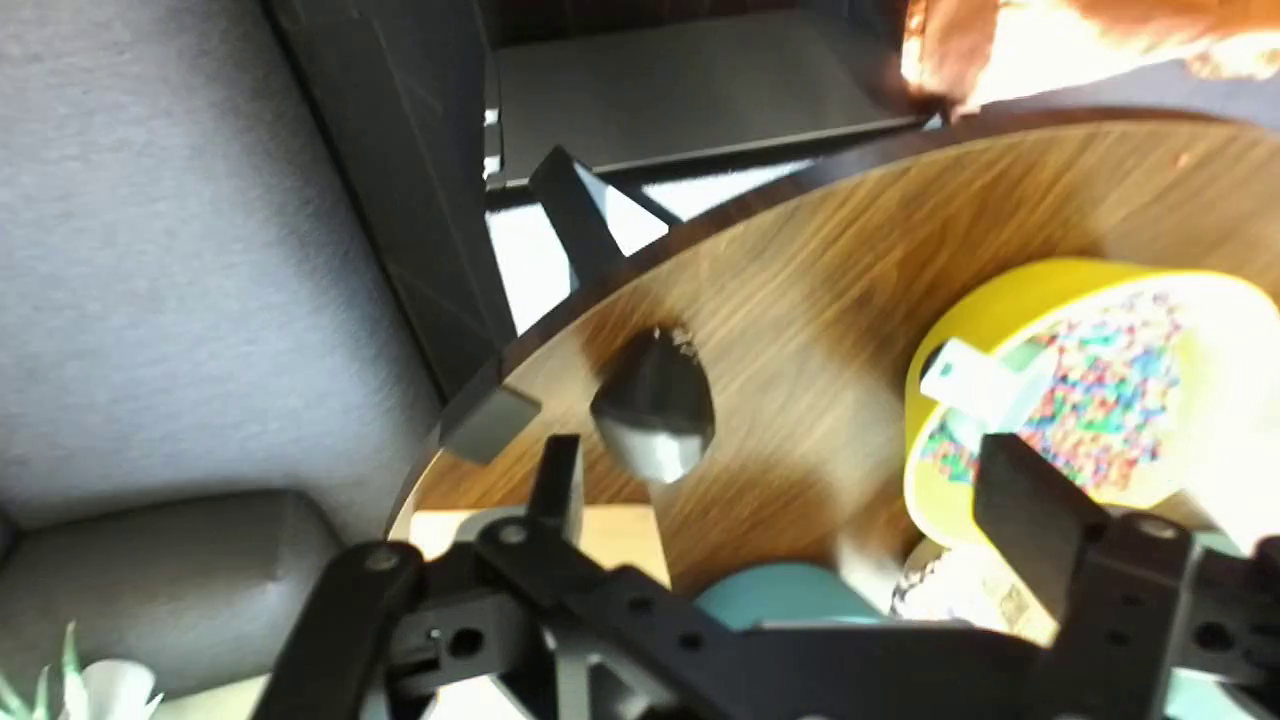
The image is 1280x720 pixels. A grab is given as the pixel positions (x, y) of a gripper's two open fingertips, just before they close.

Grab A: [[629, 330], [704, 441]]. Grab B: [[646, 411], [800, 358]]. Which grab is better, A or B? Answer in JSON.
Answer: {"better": "A", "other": "finger_hits_object"}

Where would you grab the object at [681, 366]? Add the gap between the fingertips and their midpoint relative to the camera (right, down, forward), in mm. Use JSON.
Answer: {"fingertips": [[576, 429], [725, 369]], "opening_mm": 75, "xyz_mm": [2, 16, 339]}

